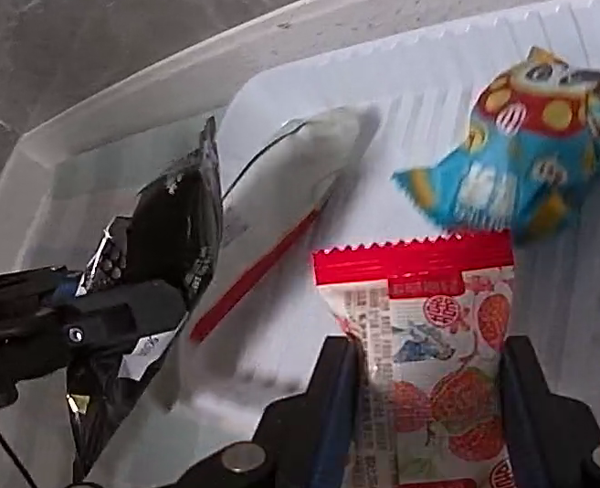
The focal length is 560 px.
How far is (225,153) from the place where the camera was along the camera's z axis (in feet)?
1.129

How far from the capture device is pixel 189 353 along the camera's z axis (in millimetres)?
298

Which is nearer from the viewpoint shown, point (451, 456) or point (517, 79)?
point (451, 456)

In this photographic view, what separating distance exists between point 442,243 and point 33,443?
17.29 inches

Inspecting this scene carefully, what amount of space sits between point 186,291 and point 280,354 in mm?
94

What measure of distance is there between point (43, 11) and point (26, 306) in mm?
277

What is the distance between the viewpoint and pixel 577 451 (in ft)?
0.244

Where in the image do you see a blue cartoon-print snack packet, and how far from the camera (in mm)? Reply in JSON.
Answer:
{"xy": [529, 153], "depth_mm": 174}

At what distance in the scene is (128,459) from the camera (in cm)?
32.7

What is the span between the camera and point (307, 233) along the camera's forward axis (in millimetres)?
299

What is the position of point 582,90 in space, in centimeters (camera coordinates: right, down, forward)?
(9.6, -5.3, 17.0)

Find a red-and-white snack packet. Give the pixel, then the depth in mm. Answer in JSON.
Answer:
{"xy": [433, 364], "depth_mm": 120}

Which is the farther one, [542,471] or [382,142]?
[382,142]

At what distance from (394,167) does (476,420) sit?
179 mm

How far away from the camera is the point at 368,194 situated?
28.2cm

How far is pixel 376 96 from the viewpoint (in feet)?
0.999

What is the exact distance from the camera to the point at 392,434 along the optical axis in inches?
4.71

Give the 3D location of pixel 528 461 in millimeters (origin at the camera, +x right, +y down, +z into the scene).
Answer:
(36, 36, 81)

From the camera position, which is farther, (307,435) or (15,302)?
(15,302)

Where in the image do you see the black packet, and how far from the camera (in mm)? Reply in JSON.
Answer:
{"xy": [168, 217], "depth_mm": 188}
